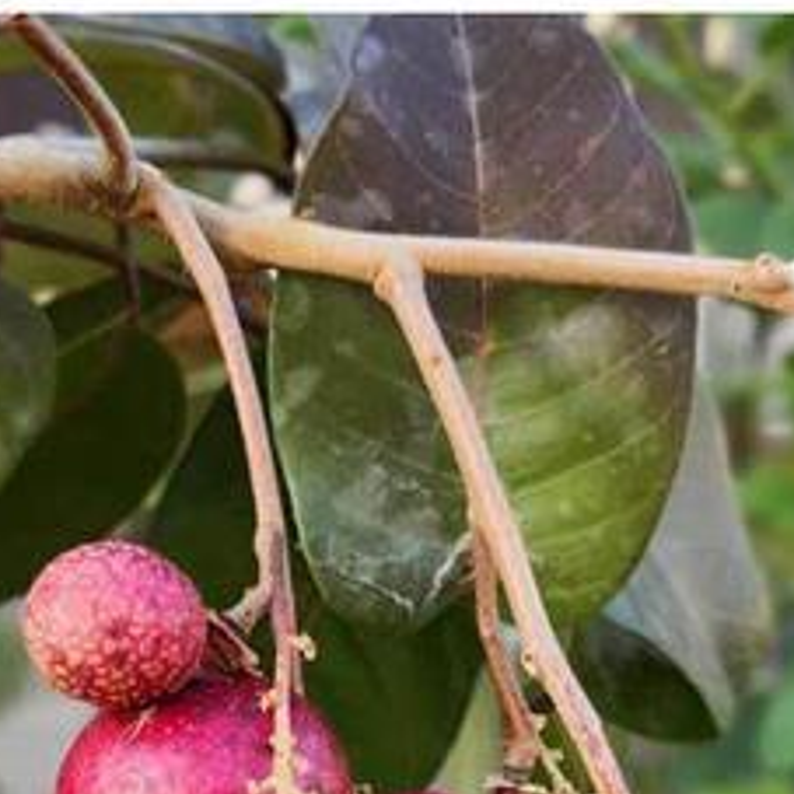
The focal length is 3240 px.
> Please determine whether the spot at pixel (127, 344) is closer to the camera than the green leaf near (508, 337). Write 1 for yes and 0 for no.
0
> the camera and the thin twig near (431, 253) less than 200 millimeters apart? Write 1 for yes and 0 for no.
0
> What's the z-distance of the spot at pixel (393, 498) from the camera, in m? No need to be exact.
0.30 meters.
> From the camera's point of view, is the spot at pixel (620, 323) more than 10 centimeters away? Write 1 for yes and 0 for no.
1
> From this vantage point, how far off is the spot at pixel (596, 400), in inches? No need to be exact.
The depth is 12 inches.
